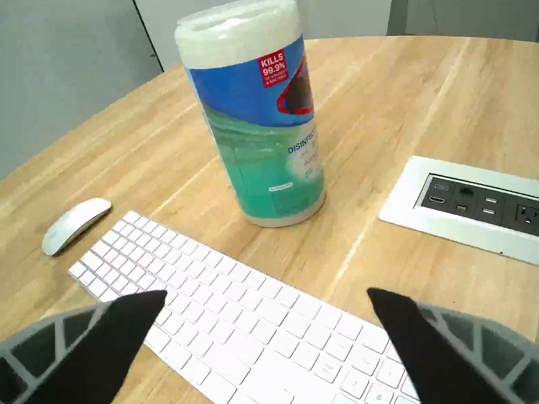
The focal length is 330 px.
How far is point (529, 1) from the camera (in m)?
0.633
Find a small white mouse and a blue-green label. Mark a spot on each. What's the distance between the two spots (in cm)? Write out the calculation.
Small white mouse: at (75, 225), depth ≈ 43.7 cm
Blue-green label: at (255, 134), depth ≈ 28.4 cm
Gap in the image plane ≈ 27.0 cm
Depth gap = 43.7 − 28.4 = 15.3 cm
Total distance = √(gap in the image plane² + depth gap²) = √(27.0² + 15.3²) = 31.0 cm
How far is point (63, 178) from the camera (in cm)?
58.8
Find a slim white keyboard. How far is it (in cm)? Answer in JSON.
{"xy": [259, 330], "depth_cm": 27.3}
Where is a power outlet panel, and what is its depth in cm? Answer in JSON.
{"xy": [506, 220], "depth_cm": 30.1}
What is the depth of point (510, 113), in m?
0.425
